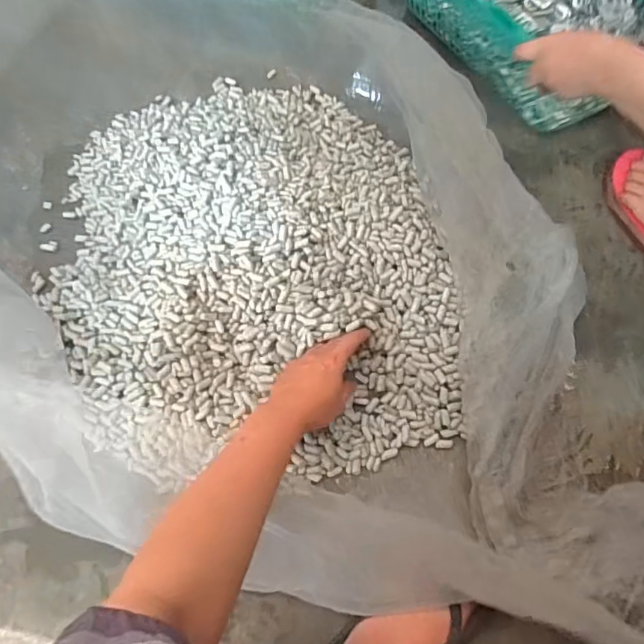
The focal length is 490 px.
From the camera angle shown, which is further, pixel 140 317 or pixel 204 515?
pixel 140 317

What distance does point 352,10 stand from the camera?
64.6 centimetres

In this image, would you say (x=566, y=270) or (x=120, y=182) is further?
(x=120, y=182)

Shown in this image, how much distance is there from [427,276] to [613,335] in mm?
252

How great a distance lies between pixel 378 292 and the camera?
61.1 centimetres

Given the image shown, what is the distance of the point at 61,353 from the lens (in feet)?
2.074

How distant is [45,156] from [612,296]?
0.819 meters

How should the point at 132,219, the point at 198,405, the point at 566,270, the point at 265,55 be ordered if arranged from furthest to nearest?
the point at 265,55 → the point at 132,219 → the point at 198,405 → the point at 566,270

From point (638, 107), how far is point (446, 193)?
23.9 cm

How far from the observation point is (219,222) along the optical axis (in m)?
0.618

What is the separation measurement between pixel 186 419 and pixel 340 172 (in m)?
0.362

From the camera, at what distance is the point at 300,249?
0.610 meters

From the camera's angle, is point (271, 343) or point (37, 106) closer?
point (271, 343)

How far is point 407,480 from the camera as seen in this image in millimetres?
576

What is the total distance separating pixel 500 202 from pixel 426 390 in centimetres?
24.7

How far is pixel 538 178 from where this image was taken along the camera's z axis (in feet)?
2.184

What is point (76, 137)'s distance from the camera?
0.736 m

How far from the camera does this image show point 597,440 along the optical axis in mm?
567

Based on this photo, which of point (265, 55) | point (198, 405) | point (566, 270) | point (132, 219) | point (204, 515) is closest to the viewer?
point (204, 515)

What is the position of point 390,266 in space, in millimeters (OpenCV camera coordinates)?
(87, -71, 604)

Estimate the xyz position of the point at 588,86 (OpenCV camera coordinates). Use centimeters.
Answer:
(29.3, -25.9, 49.2)

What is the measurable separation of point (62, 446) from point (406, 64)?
60.7 cm

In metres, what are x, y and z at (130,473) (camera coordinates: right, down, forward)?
(-0.212, 0.168, 0.593)
